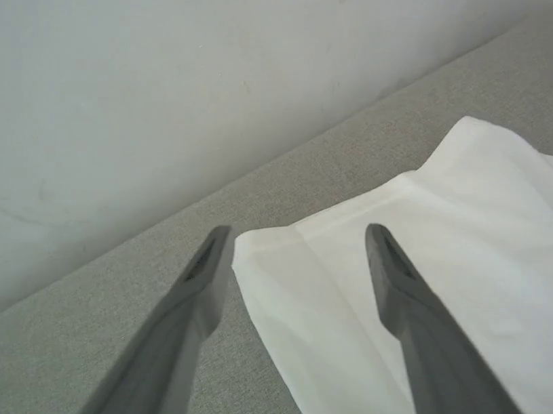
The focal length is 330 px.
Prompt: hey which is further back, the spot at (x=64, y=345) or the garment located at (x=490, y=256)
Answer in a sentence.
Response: The farther one is the spot at (x=64, y=345).

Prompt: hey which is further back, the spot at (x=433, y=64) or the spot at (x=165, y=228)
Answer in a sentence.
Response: The farther one is the spot at (x=433, y=64).

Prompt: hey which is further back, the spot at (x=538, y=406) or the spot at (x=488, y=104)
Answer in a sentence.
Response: The farther one is the spot at (x=488, y=104).

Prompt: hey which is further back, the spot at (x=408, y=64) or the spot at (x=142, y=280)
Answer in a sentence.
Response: The farther one is the spot at (x=408, y=64).

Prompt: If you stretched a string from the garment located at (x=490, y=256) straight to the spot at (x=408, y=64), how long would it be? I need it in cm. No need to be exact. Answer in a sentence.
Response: That's roughly 38 cm.

